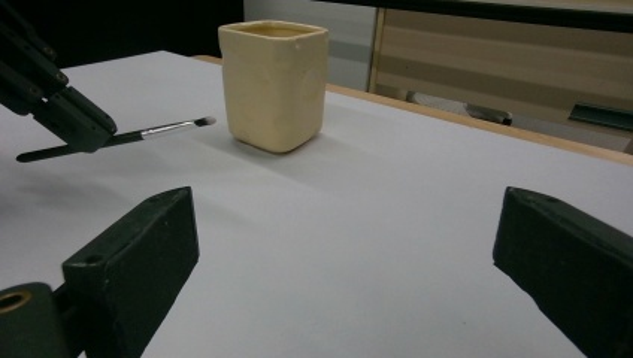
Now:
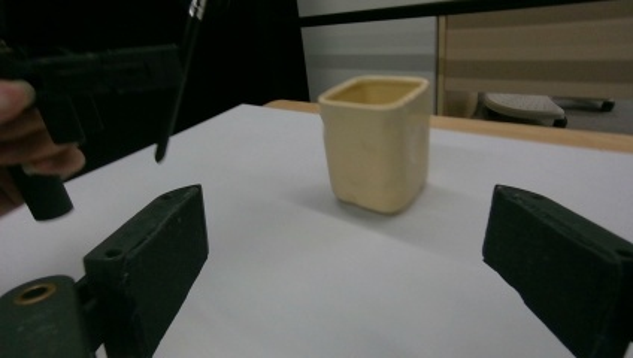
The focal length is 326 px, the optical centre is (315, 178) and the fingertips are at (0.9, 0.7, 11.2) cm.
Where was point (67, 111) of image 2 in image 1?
out of view
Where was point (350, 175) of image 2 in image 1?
[244, 109]
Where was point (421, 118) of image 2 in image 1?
[316, 64]
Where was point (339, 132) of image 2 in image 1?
[235, 61]
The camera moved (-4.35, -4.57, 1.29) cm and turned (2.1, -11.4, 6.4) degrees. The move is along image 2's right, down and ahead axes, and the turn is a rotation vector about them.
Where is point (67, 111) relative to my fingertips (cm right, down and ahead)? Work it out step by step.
Same point in image 1: out of view, so can't triangulate
Depth ≈ 18.6 cm
Right of the camera ≈ -14.3 cm
Down from the camera ≈ -3.9 cm
From the fingertips = (right, down, depth) - fingertips = (-14.3, -3.9, 18.6) - (0.9, 0.7, 11.2) = (-15.2, -4.6, 7.4) cm
Is that point where the fingertips would close? no
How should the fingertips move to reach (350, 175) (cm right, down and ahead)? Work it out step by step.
Same point in image 1: (244, 109)
Lens distortion: small
Corrected for the turn = (244, 109) rotated by (-2.1, 11.4, -6.4) degrees = (304, 127)
Shift in y = 127 - 175 = -48 px
Pixels from centre = 127 - 178 = -51 px
Depth = (focal length × move down - pixels from centre × move ahead) / shift = (326 × (-4.57) - (-51) × 1.29) / (-48) = (-1489.82 - (-65.79)) / (-48) = -1424.03 / (-48) = 29.7 cm
Right of the camera = (x - centre x) × depth / focal length = (350 - 315) × 29.7 / 326 = 3.2 cm
Down from the camera = (y - centre y) × depth / focal length = (175 - 178) × 29.7 / 326 = -0.3 cm
From the fingertips = (right, down, depth) - fingertips = (3.2, -0.3, 29.7) - (0.9, 0.7, 11.2) = (2.3, -1.0, 18.5) cm
Is that point where the fingertips would close? no
